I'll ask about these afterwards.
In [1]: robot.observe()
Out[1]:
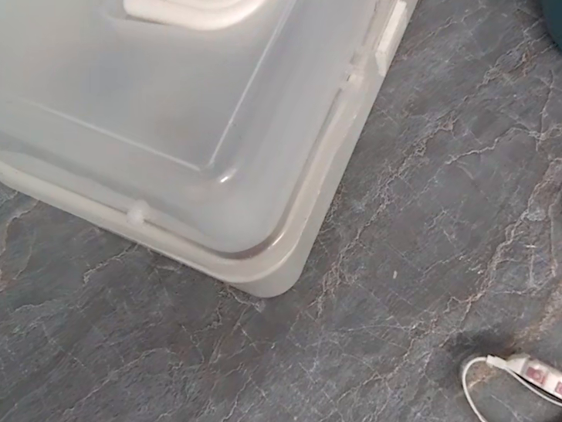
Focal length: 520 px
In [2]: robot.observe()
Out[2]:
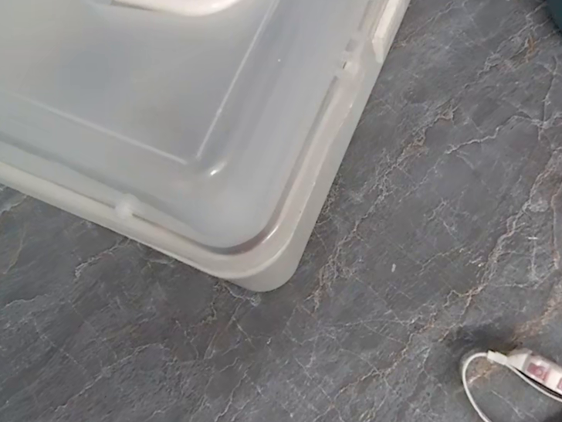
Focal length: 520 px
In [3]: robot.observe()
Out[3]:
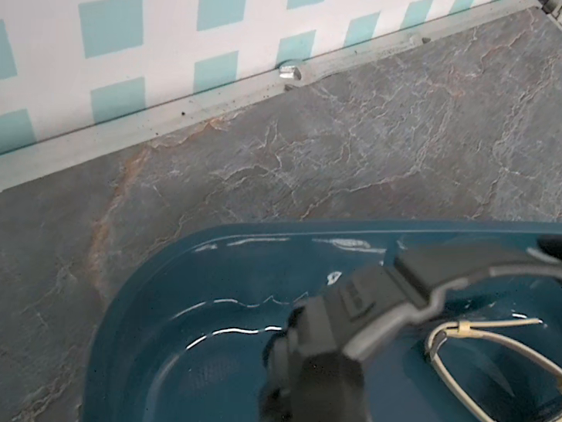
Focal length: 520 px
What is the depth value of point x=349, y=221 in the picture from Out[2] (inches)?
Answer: roughly 11.1 inches
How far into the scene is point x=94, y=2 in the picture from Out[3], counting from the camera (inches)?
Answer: roughly 9.6 inches
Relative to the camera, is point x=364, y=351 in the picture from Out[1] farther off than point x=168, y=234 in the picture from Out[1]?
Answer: yes
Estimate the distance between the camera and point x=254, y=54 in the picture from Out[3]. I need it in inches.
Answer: roughly 12.5 inches
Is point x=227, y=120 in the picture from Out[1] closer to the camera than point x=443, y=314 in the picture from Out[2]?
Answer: yes
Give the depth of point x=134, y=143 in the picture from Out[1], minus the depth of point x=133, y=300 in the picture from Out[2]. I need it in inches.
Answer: -4.4 inches
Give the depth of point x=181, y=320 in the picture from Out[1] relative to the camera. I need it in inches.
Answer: roughly 11.2 inches
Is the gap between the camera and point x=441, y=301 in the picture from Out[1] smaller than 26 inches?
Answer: yes
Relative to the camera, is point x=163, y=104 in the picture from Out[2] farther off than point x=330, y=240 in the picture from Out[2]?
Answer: no
